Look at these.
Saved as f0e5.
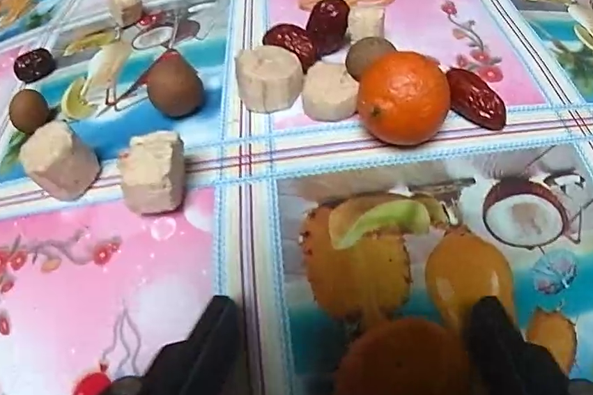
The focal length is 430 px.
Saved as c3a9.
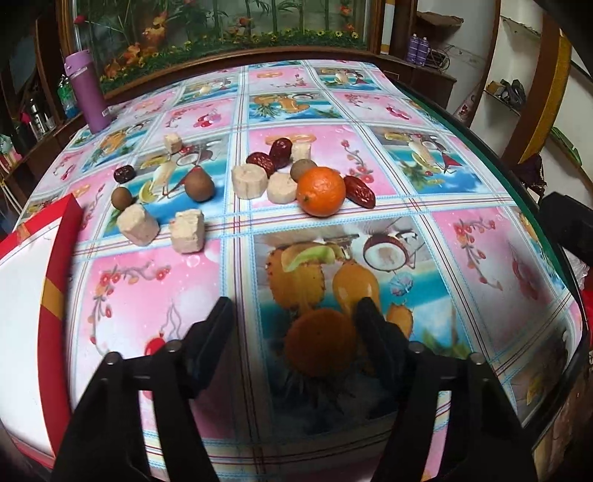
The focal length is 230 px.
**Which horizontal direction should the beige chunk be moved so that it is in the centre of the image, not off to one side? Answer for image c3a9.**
right

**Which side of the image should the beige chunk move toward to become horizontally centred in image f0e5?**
right

